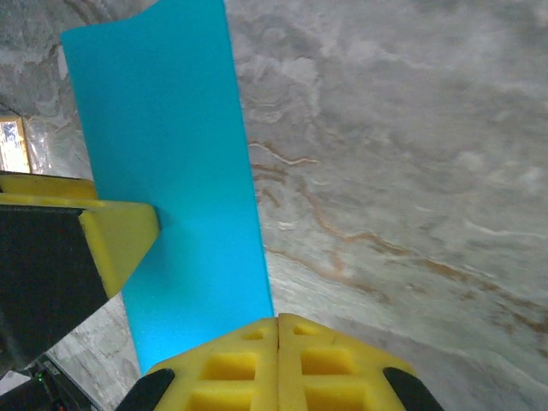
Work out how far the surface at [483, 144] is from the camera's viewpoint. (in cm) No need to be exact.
From where the picture was taken, the surface at [483, 144] is about 7 cm away.
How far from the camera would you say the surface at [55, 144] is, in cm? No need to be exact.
Along the camera's viewing axis, the surface at [55, 144] is 23 cm out.
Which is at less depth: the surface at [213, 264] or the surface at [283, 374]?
Out of the surface at [213, 264] and the surface at [283, 374], closest to the camera is the surface at [283, 374].
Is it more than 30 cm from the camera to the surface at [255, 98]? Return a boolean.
false
